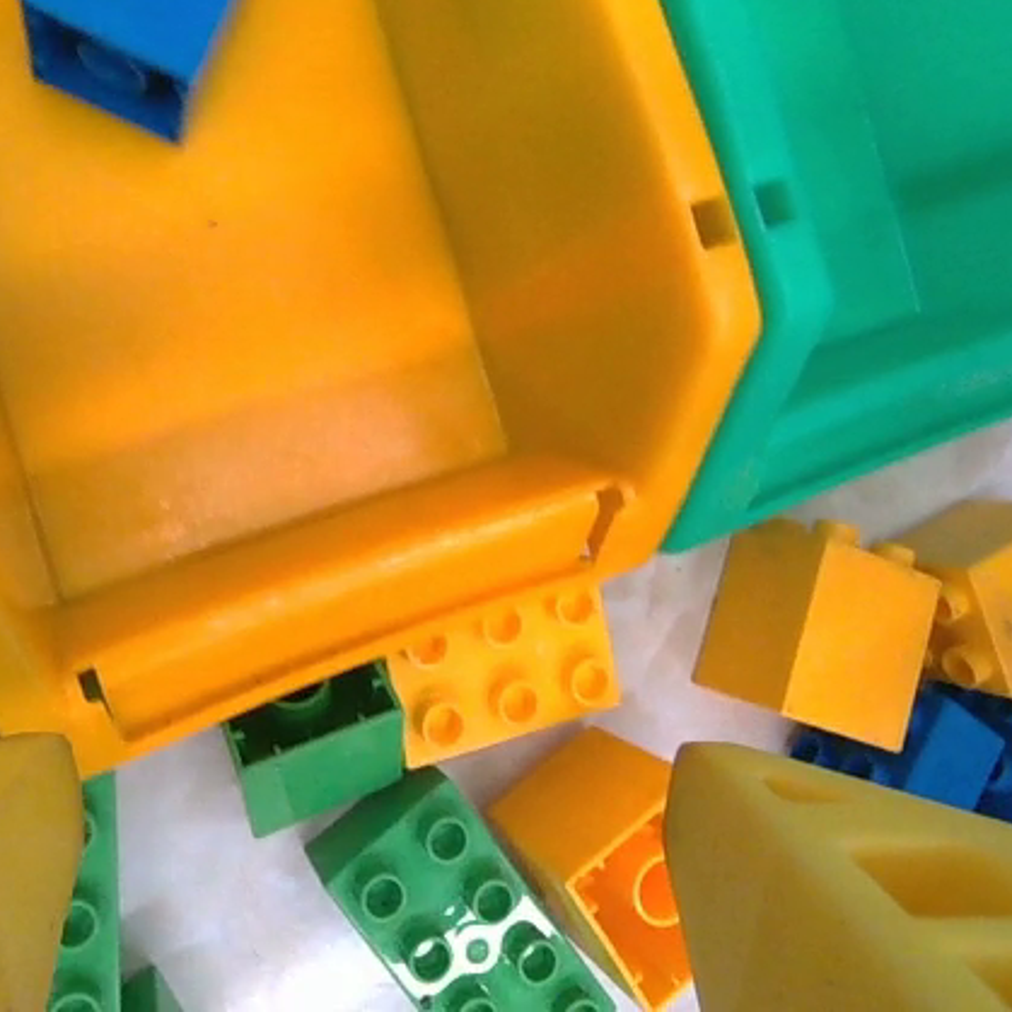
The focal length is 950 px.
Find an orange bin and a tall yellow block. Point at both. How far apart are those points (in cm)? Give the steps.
Orange bin: at (206, 414), depth ≈ 19.2 cm
Tall yellow block: at (819, 619), depth ≈ 19.6 cm
Difference across the image ≈ 13.3 cm
Depth difference = 19.6 − 19.2 = 0.4 cm
Total distance = √(difference across the image² + depth difference²) = √(13.3² + 0.4²) = 13.3 cm
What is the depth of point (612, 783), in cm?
18.6
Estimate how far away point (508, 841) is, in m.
0.195
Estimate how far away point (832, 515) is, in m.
0.235
